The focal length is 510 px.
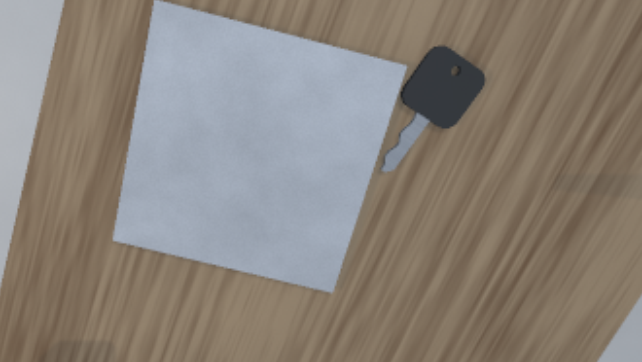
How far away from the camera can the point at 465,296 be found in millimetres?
252

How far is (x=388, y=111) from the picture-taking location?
0.22m

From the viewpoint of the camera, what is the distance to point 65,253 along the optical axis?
0.23 metres

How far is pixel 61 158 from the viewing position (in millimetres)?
216

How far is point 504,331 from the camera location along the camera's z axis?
0.26 metres

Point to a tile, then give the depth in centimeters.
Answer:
(251, 146), 22.0 centimeters

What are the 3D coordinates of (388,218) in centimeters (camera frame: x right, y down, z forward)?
(2.9, 1.8, 23.9)

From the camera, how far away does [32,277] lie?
0.743ft

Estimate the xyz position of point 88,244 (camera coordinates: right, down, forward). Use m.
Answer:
(-0.109, 0.030, 0.226)

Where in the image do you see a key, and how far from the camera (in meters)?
[434, 98], 0.225 meters

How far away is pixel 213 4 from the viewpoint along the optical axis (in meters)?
0.21

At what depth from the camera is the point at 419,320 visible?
0.25 meters
